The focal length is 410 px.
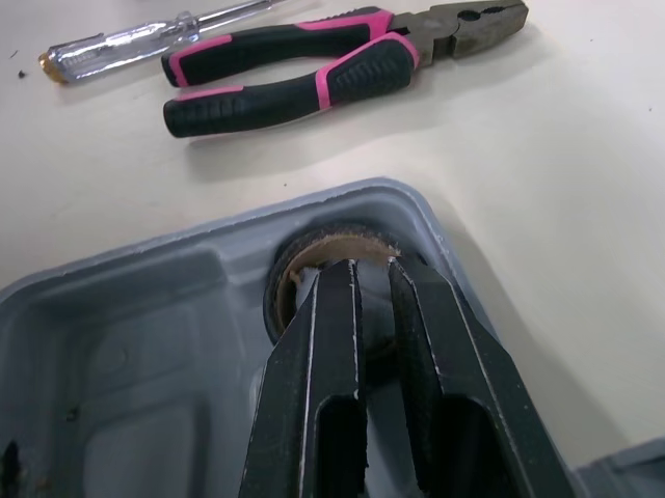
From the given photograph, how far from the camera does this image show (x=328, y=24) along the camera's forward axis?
0.534ft

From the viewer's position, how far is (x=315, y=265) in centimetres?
11.2

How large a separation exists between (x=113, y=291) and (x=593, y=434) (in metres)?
0.123

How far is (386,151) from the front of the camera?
0.143m

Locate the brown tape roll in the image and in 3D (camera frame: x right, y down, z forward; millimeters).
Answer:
(338, 244), at (1, -1, 110)

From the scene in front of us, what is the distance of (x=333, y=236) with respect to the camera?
0.359ft

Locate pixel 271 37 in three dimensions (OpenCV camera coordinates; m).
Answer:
(-0.025, -0.085, 0.165)

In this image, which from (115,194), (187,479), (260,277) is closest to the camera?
(187,479)

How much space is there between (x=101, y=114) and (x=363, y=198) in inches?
4.90

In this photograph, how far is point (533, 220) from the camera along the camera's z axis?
0.124 metres

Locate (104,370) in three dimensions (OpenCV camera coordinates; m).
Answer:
(-0.059, 0.032, 0.104)

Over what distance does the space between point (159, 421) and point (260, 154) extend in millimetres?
92

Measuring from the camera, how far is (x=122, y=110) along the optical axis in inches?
6.60

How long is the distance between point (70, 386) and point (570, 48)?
0.211 meters

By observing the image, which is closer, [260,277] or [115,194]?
[260,277]

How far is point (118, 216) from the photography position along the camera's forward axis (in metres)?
0.138

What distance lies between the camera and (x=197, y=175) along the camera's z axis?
0.145 m

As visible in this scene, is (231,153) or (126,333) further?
(231,153)
